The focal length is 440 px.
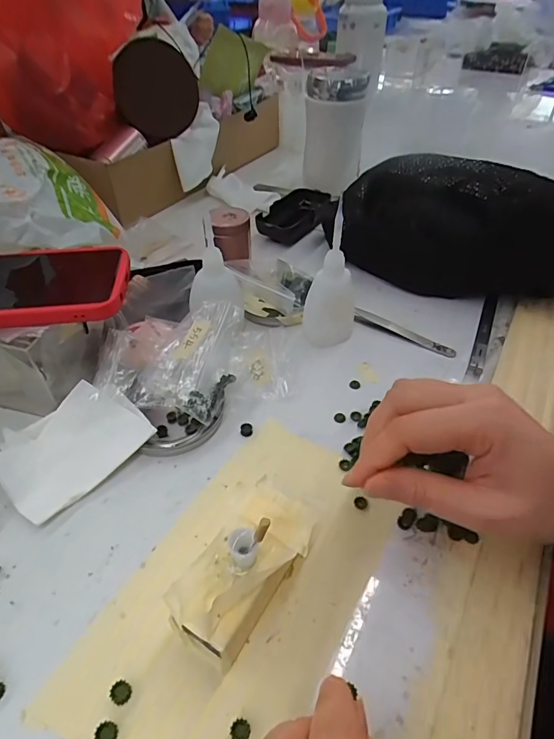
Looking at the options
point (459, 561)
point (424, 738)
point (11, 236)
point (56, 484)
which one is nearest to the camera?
point (424, 738)

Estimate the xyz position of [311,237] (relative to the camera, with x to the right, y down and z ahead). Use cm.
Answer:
(4.1, -15.7, 52.4)

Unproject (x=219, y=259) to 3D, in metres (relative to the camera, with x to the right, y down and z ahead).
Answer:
(-0.045, -0.086, 0.347)

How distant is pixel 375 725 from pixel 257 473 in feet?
0.466

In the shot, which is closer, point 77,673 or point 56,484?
point 77,673

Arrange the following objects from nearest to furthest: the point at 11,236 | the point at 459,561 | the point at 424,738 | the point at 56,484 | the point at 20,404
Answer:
the point at 424,738 → the point at 459,561 → the point at 56,484 → the point at 20,404 → the point at 11,236

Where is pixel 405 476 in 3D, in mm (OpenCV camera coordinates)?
(65, 54, 222)

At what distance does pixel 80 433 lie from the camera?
296mm

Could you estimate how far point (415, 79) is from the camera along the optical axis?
3.835ft

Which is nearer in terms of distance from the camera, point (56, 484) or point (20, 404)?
point (56, 484)

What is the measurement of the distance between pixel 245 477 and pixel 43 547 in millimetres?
122

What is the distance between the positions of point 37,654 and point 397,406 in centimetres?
21.9

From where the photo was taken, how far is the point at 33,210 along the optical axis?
0.363 meters

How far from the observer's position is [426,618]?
0.748 ft

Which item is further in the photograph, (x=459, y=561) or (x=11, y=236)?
(x=11, y=236)

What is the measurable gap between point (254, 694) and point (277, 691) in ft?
0.035

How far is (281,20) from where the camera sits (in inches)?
35.74

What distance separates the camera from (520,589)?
0.236m

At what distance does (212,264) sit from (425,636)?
0.279m

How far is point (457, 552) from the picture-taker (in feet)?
0.826

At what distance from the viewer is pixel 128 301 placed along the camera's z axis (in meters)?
0.402

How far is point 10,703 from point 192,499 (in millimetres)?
124

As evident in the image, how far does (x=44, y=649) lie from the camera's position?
21.8 centimetres
